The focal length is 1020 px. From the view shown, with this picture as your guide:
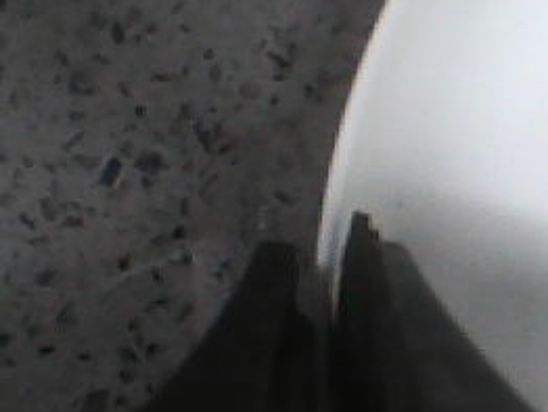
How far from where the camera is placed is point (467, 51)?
0.14 meters

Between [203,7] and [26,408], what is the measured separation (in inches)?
2.23

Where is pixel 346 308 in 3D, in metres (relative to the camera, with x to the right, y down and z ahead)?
(0.008, 0.011, 0.114)

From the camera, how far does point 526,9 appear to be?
14.5 cm

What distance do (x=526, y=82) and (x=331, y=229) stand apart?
0.117 ft

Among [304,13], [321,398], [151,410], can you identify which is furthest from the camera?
[304,13]

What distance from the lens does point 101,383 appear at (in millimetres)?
138

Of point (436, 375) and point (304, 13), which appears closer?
point (436, 375)

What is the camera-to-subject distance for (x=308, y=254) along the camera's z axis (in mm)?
143

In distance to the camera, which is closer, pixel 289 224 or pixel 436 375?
pixel 436 375

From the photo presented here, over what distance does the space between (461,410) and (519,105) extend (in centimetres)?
7.2

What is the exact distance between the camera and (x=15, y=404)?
13.7 centimetres

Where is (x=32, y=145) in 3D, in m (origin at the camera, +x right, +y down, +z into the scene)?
(-0.031, -0.008, 0.136)

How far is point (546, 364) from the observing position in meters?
0.15

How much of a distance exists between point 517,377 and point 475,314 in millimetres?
11

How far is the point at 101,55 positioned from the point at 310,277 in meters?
0.04

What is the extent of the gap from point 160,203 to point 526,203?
2.06 inches

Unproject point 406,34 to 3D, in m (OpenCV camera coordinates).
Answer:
(0.018, -0.024, 0.140)

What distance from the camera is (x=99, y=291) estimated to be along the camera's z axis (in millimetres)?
138

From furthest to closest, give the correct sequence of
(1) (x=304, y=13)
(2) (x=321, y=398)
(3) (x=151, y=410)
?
(1) (x=304, y=13) → (2) (x=321, y=398) → (3) (x=151, y=410)

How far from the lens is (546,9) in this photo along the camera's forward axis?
145mm

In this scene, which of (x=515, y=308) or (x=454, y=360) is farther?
(x=515, y=308)

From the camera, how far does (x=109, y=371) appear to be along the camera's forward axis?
0.14m
